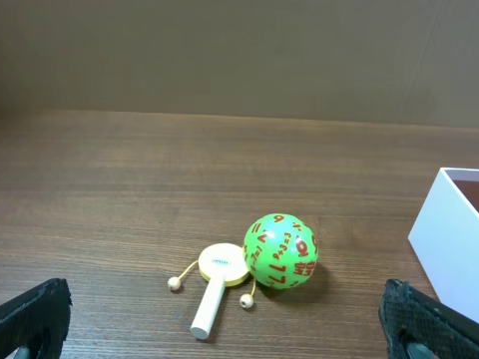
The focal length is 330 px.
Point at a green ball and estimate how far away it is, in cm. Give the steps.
Position in the image: (280, 244)
Edges: (263, 217), (297, 284)
Apparent size = sqrt((297 - 263)^2 + (284 - 217)^2) = 75 px
Real size ≈ 6.2 cm
Distance = focal length * real size / apparent size = 330 * 6.2 / 75 = 27.3 cm
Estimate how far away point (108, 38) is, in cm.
56.3
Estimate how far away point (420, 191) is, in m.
0.425
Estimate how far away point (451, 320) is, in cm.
6.8
